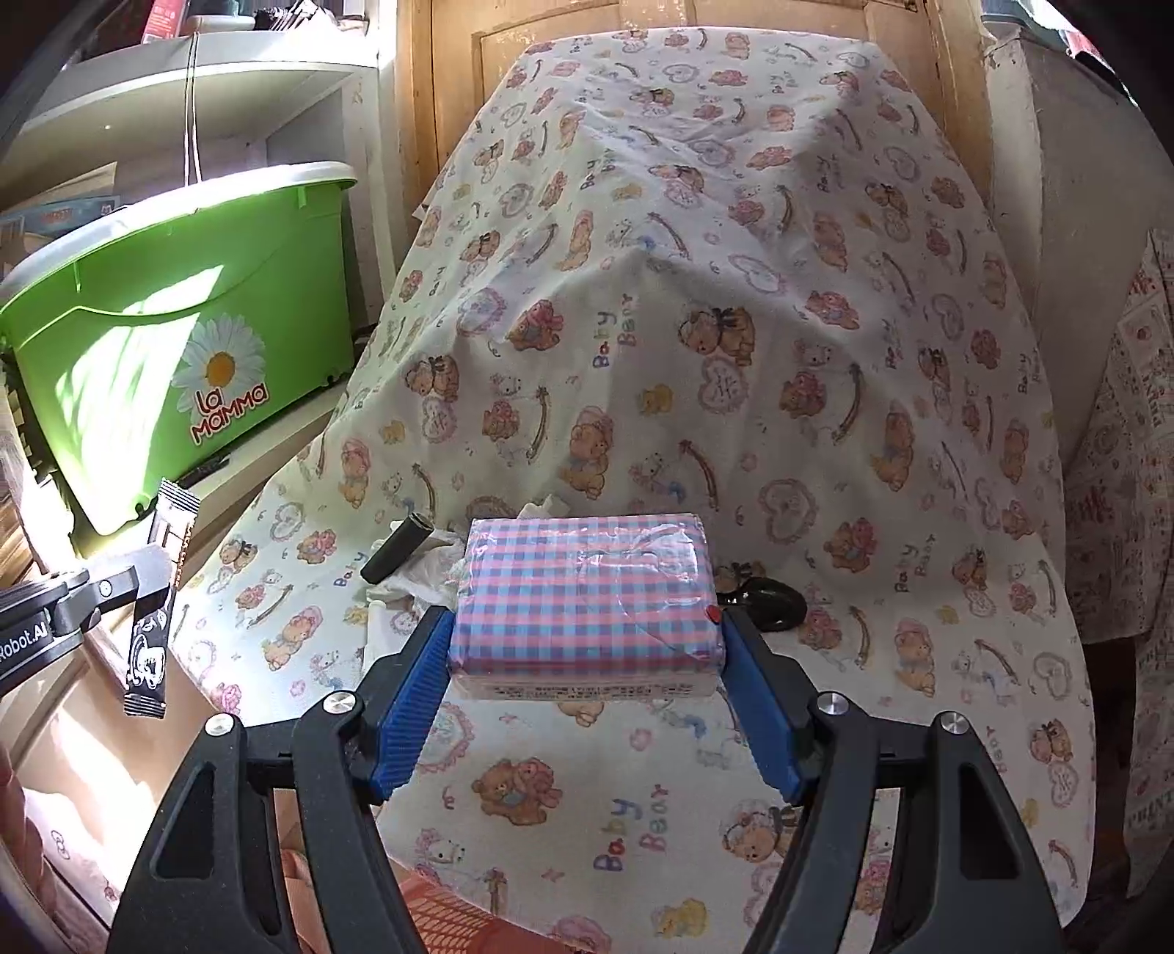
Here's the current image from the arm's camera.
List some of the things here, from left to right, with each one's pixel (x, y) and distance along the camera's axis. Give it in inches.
black cylindrical tube: [397, 550]; 9.1 in
black spoon: [772, 605]; 8.2 in

